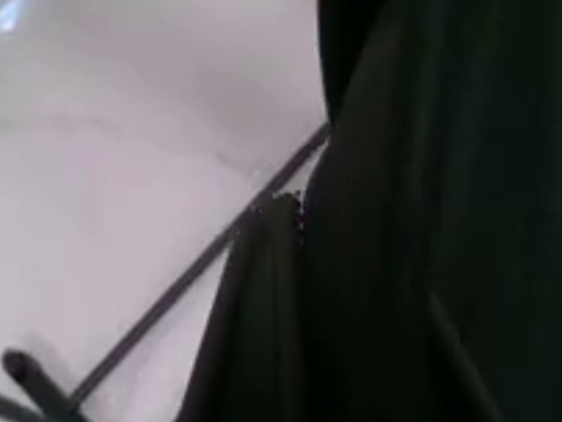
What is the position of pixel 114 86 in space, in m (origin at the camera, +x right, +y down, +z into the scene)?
(-0.273, -0.201, 1.461)

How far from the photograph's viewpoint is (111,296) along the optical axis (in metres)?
1.287

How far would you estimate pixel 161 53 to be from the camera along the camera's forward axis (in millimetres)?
1468

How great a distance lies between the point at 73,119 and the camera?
57.18 inches

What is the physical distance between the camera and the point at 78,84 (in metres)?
1.482

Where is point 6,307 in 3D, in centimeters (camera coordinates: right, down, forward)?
(-41.3, 14.6, 132.2)

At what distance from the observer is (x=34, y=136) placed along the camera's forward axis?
4.781 feet

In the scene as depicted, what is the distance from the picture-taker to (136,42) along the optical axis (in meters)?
1.491

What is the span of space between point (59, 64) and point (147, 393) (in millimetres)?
616

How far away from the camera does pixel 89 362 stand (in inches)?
49.06

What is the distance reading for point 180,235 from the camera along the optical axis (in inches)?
51.38

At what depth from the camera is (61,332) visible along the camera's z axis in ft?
4.197

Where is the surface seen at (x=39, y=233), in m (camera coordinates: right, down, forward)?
(-0.373, 0.035, 1.367)
